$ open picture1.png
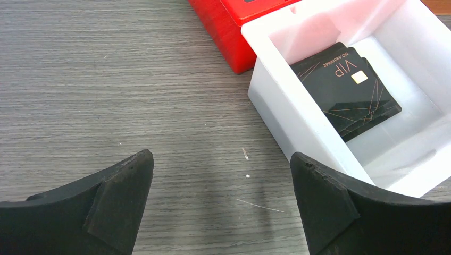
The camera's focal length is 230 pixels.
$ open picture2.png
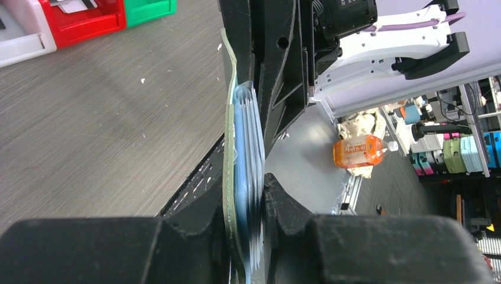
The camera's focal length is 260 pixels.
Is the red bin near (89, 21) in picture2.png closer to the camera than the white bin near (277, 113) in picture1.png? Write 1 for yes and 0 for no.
0
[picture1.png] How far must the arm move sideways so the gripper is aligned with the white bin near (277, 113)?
3.9 centimeters to the right
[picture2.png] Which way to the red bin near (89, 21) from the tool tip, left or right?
Left
